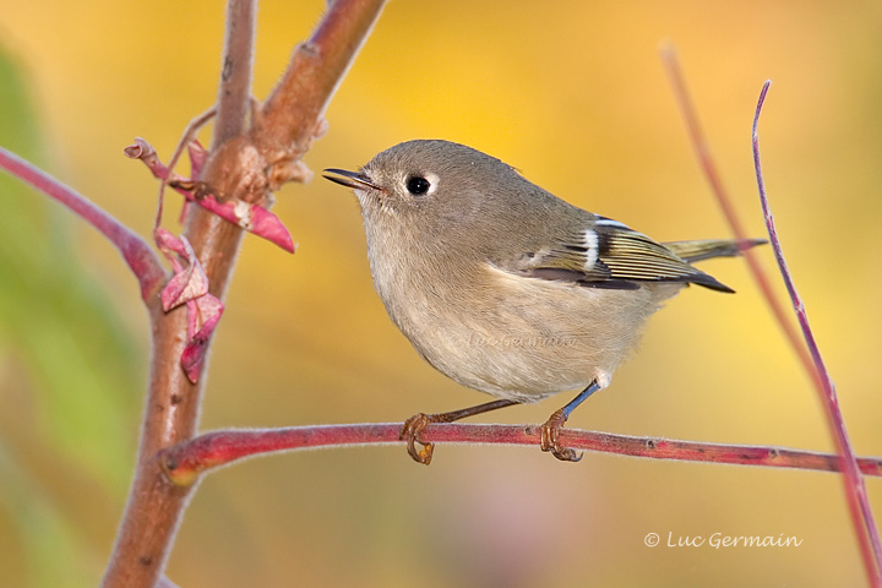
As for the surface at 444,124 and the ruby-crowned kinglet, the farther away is the surface at 444,124.
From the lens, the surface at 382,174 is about 31.5 centimeters away.
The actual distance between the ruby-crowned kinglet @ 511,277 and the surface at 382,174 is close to 4.3 centimeters.
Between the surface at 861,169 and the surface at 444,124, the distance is 11.2 centimeters.
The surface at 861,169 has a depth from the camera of 37.0 centimeters.
